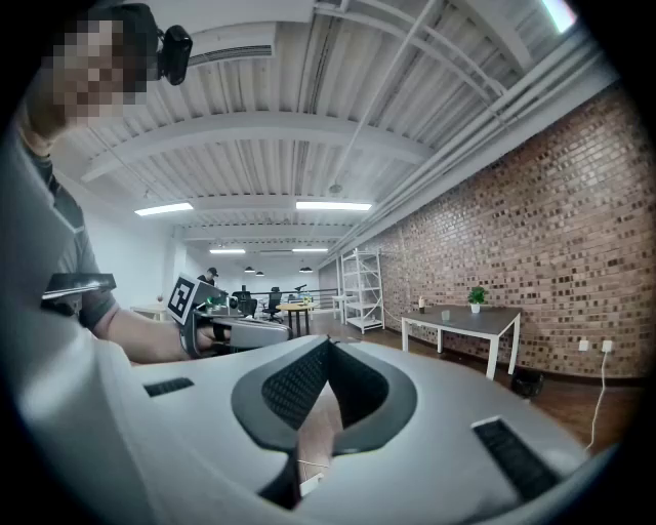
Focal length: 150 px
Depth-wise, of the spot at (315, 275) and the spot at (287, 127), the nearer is the spot at (287, 127).
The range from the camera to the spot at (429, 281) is 7 ft.
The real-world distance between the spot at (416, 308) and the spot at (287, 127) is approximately 10 ft.
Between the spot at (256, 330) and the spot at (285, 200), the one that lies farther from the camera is the spot at (285, 200).
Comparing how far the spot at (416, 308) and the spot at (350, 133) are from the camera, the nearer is the spot at (350, 133).
